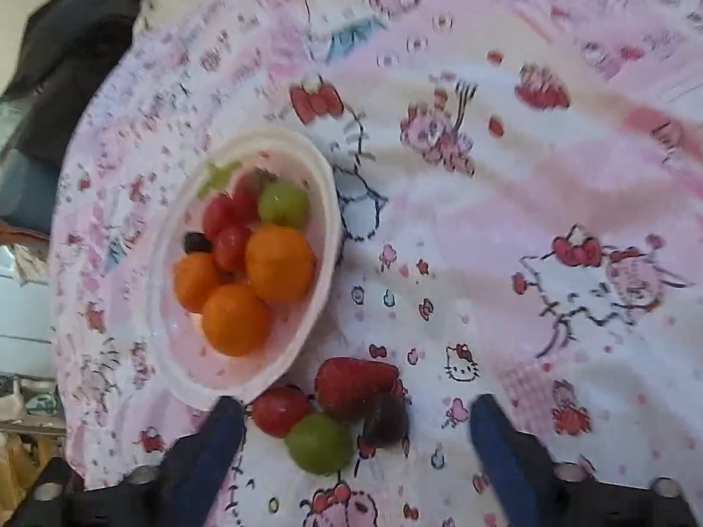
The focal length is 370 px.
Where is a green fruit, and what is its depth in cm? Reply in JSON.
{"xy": [319, 443], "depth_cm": 16.3}
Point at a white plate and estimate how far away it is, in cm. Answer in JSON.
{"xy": [163, 337], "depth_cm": 26.4}
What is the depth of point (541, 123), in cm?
13.9
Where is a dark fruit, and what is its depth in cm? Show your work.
Position in the image: (386, 421)
Endpoints: (364, 415), (409, 424)
Span in the image = sqrt((409 - 364)^2 + (424 - 415)^2) = 46 px
Physical span: about 2.0 cm
Distance = focal length * physical span / span in the image = 370 * 2.0 / 46 = 16.1 cm
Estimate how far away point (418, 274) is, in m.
0.17
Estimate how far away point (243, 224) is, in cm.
23.9
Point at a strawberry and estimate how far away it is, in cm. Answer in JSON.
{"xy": [354, 385], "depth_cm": 16.5}
